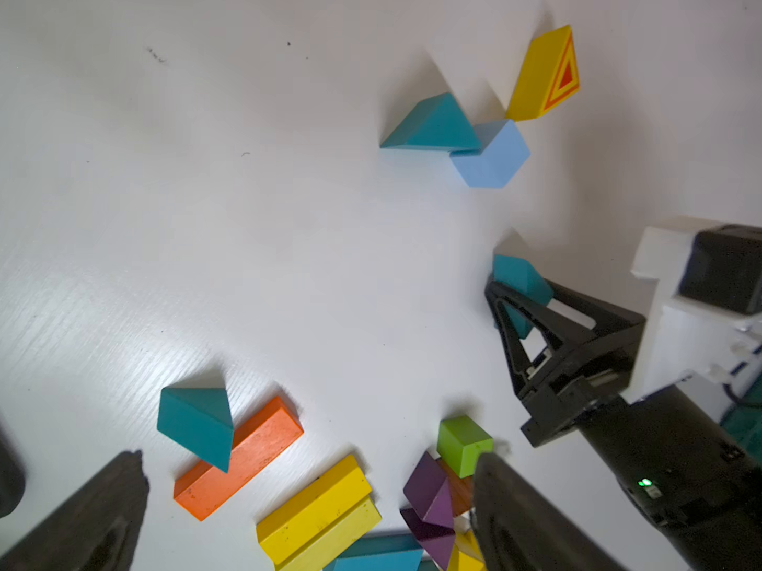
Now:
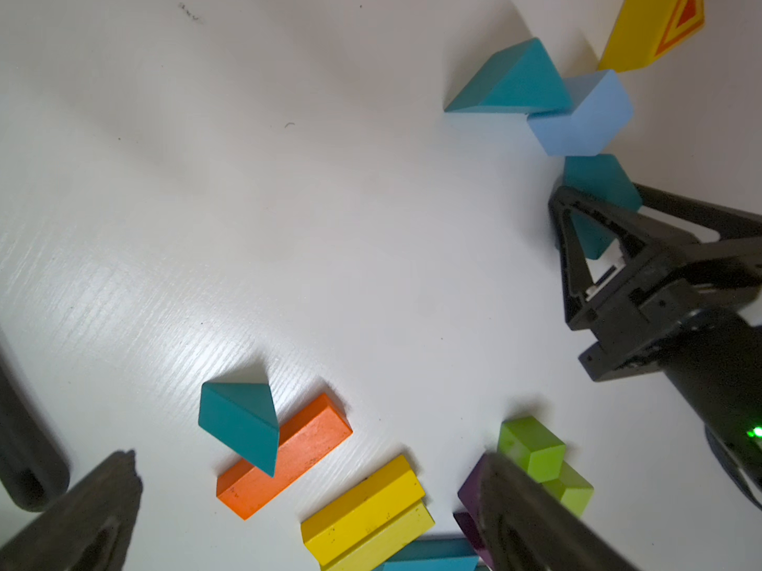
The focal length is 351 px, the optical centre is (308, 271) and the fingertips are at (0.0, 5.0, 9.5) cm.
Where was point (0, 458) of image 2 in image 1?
out of view
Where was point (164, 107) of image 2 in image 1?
[132, 134]
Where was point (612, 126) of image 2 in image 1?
[515, 164]
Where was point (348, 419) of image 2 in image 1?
[300, 420]
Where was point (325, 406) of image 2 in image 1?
[278, 408]
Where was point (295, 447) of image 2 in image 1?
[249, 447]
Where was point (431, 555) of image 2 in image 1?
[379, 550]
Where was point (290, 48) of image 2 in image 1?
[247, 89]
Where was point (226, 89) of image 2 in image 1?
[190, 121]
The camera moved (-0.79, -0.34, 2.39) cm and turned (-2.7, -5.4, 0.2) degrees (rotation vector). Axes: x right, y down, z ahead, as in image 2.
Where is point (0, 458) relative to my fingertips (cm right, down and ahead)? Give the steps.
Same point in image 1: out of view, so can't triangulate
Depth ≈ 17.8 cm
Right of the camera ≈ -15.7 cm
Down from the camera ≈ 8.9 cm
Offset = (right, down, depth) - fingertips = (-15.7, 8.9, 17.8) - (0.0, 5.0, 9.5) = (-15.7, 3.9, 8.3) cm
Would closing now pinch that exact spot? no
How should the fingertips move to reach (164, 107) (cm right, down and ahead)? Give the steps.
Same point in image 1: (132, 134)
Lens distortion: small
Corrected for the turn = (132, 134) rotated by (2.7, 5.4, -0.2) degrees = (168, 121)
Shift in y = 121 - 107 = 14 px
Pixels from centre = 121 - 271 = -150 px
Depth = (focal length * move down - pixels from centre * move ahead) / shift = (351 * (-0.34) - (-150) * 2.39) / 14 = (-119.34 - (-358.5)) / 14 = 239.16 / 14 = 17.1 cm
Right of the camera ≈ -7.0 cm
Down from the camera ≈ -7.5 cm
Offset = (right, down, depth) - fingertips = (-7.0, -7.5, 17.1) - (0.0, 5.0, 9.5) = (-7.0, -12.5, 7.6) cm
Would closing now pinch that exact spot? no
